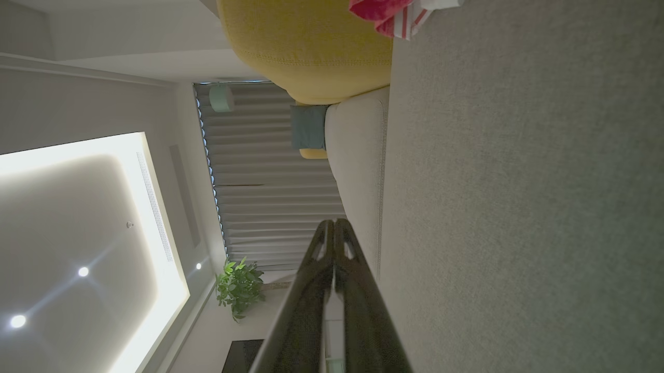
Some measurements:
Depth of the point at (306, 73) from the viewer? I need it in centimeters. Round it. 53 cm
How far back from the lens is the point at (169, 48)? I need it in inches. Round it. 63 in
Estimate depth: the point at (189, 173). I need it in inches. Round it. 151 in
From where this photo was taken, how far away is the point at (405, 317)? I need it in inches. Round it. 13 in
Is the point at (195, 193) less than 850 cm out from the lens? yes
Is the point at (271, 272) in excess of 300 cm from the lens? yes
